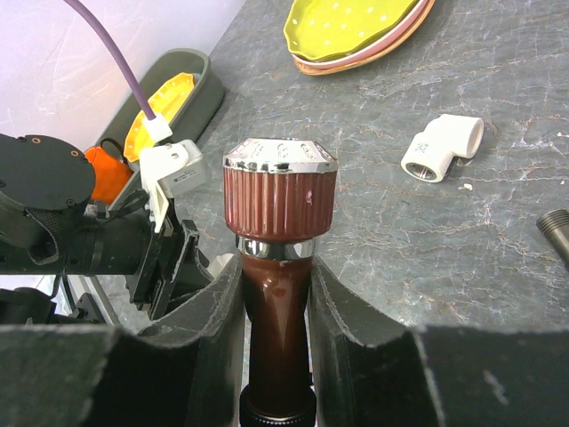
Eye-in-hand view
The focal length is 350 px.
camera proximity the surface at (210,97) vs the surface at (454,89): surface at (454,89)
the surface at (210,34) camera distance (centimeters): 78.6
the surface at (212,399) observed depth (centimeters): 6.6
the surface at (47,29) camera range (centimeters): 60.5
